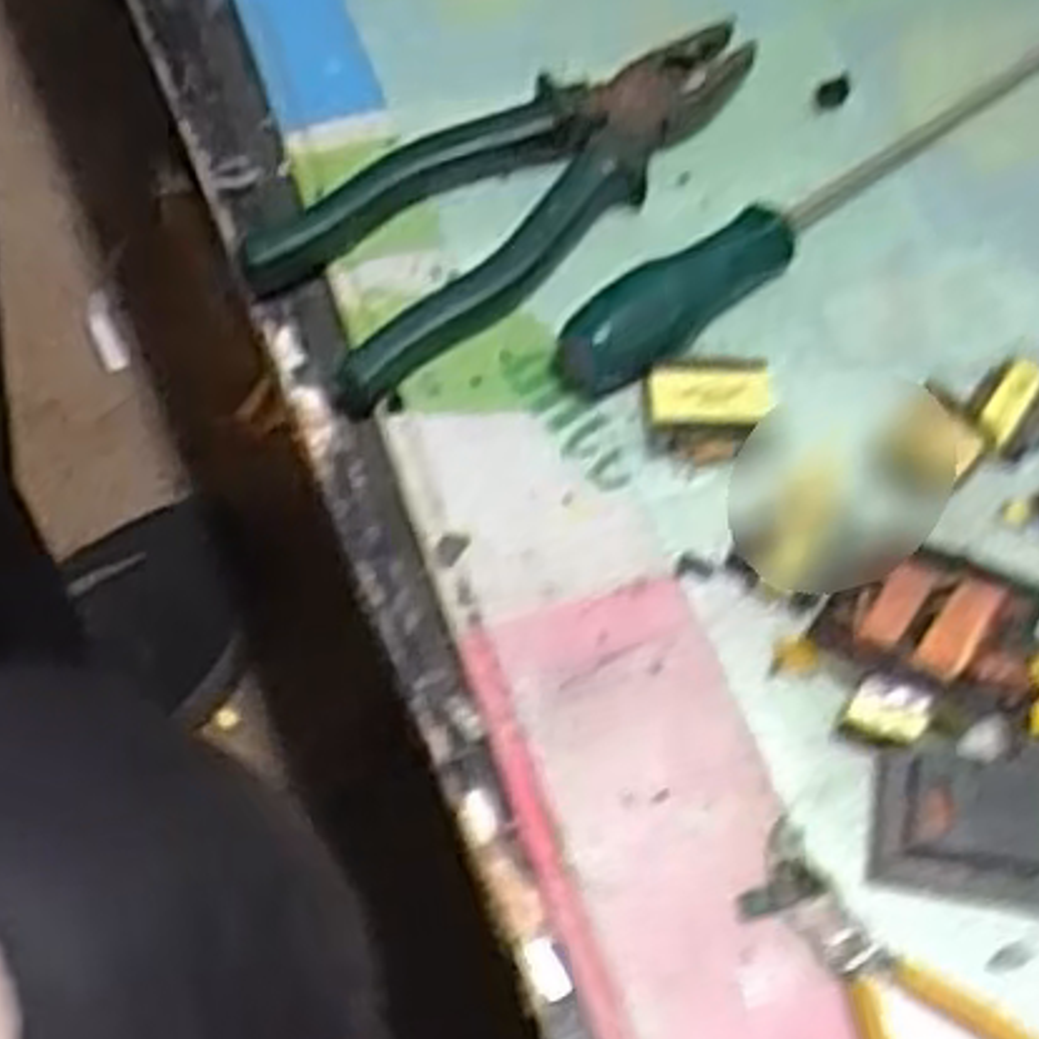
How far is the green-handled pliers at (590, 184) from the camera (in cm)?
54.6
